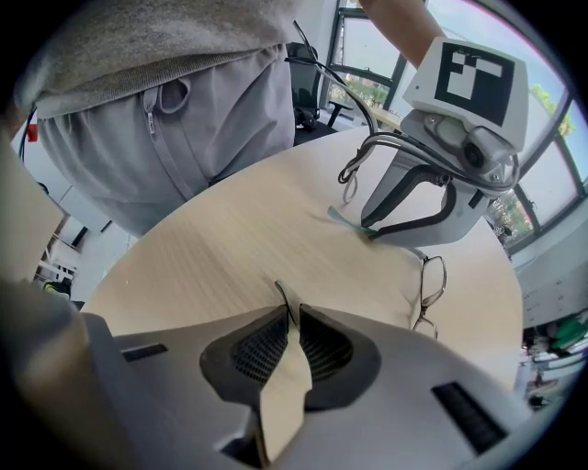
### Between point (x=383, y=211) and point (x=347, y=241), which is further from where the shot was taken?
Point (x=347, y=241).

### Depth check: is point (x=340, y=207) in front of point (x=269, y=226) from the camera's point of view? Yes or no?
No.

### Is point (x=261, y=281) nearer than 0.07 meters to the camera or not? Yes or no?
No.

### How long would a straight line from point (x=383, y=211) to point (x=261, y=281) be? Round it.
Roughly 0.14 meters.

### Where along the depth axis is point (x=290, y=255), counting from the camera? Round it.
Roughly 0.14 meters.

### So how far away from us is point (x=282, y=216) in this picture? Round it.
Roughly 0.16 meters.

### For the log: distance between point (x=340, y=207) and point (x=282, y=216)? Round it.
Roughly 0.08 meters.

